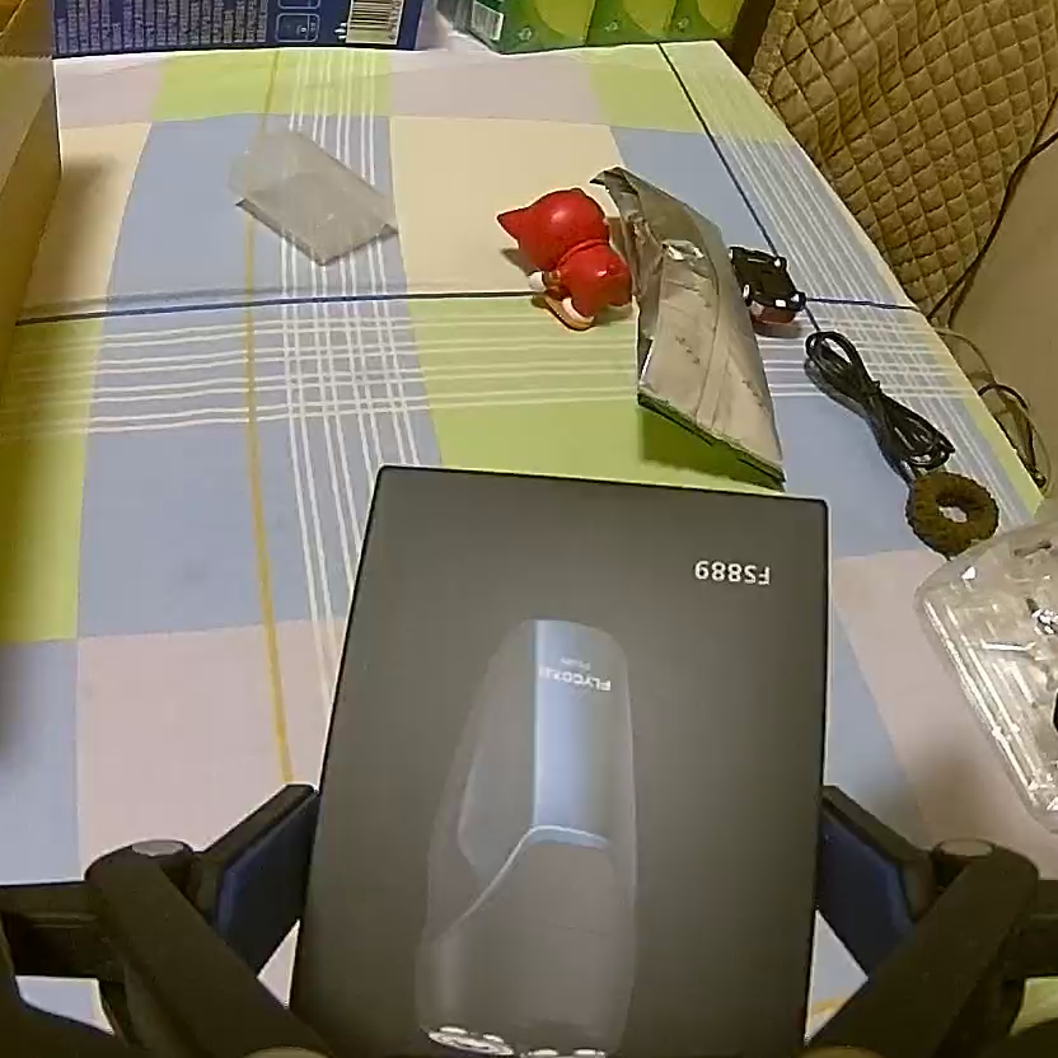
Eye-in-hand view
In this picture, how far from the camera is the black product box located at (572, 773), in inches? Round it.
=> 5 inches.
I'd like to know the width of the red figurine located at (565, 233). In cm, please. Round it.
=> 4 centimeters.
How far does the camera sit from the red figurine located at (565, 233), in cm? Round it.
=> 44 centimeters.
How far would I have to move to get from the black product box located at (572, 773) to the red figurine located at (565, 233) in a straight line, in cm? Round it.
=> 36 centimeters.
